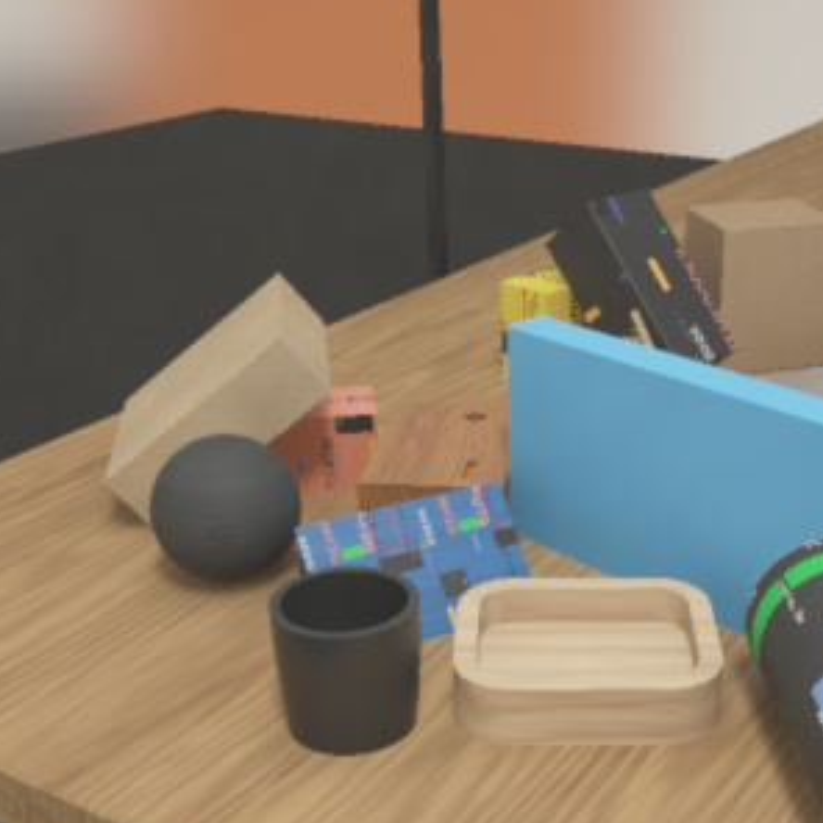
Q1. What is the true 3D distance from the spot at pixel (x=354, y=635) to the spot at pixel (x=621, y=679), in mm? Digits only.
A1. 99

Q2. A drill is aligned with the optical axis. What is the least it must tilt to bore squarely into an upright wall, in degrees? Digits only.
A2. 21

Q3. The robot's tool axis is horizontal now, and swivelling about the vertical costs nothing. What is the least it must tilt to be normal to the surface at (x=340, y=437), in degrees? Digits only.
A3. 0

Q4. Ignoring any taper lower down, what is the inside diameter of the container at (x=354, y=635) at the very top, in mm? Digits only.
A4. 47

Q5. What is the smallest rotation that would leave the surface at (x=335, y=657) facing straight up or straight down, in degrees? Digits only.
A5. 89

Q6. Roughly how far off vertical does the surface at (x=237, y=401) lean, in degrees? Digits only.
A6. 0

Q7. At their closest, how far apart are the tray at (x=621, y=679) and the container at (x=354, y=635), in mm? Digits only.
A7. 12

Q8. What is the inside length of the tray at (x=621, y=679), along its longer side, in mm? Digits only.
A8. 84

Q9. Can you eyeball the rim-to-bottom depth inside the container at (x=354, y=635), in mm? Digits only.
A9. 44

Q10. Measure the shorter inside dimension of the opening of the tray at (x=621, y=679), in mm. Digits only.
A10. 69

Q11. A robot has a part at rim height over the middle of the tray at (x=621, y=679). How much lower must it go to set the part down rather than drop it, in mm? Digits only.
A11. 16

